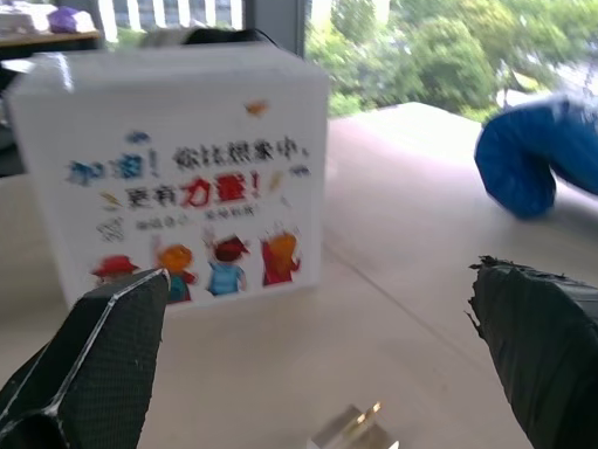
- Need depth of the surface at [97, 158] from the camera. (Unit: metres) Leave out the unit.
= 0.240
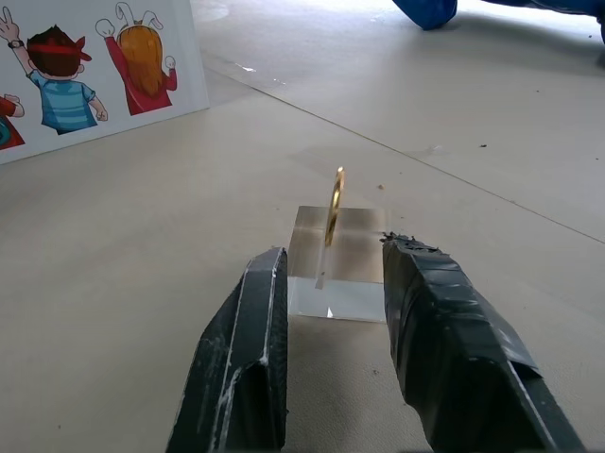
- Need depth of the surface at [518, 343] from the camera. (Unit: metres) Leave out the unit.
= 0.061
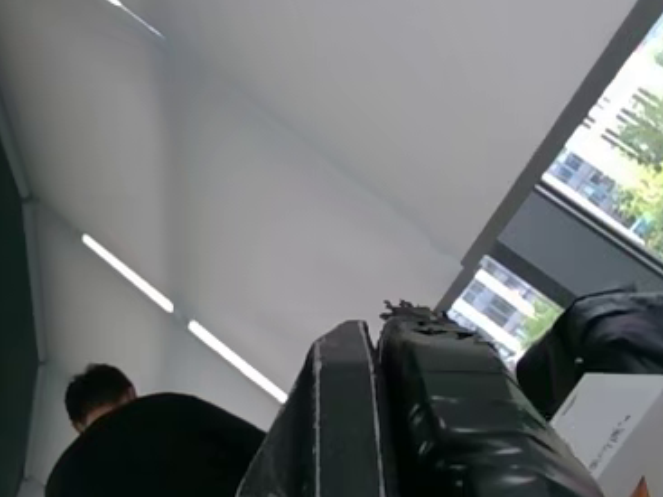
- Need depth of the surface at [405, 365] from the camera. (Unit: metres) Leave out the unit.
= 0.075
